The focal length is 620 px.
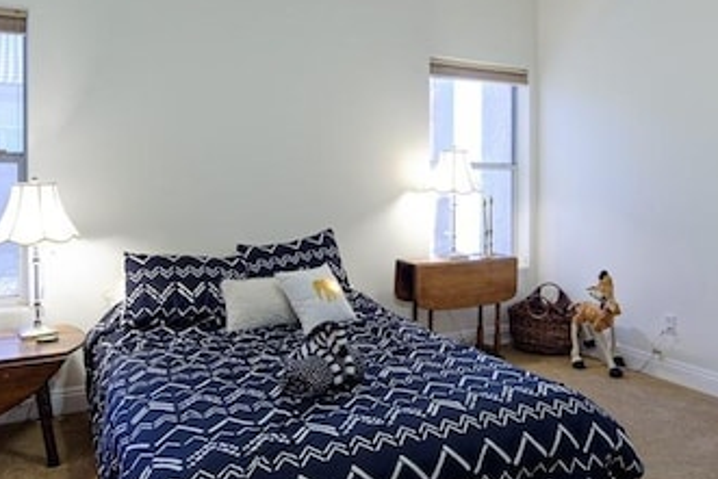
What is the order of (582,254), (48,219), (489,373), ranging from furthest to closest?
(582,254) → (48,219) → (489,373)

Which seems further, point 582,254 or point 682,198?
point 582,254

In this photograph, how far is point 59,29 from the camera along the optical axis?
127 inches

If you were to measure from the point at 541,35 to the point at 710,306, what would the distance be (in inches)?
91.1

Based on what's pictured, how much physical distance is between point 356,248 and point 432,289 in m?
0.56

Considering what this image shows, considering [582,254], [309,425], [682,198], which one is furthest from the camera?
[582,254]

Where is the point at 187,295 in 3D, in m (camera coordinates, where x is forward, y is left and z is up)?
(3.12, 0.82, -0.26)

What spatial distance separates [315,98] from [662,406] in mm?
2688

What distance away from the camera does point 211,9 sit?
3560 millimetres

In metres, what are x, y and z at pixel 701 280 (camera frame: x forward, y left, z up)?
(3.52, -2.02, -0.24)

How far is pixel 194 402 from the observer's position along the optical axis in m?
2.15

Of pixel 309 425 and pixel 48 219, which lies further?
pixel 48 219

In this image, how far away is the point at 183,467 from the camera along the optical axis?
174 cm

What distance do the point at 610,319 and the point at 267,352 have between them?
7.53 ft

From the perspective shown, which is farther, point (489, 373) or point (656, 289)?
point (656, 289)

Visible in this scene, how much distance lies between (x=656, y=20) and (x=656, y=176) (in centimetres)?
98

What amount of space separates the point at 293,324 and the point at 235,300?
30cm

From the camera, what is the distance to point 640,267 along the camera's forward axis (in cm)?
390

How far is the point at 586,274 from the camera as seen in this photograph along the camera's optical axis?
4.34 meters

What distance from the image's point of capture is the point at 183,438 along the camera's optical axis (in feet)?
6.16

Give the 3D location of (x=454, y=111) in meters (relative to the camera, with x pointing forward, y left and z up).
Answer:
(4.49, -0.72, 0.96)

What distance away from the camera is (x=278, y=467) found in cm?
176

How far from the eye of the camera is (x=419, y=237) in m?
4.28
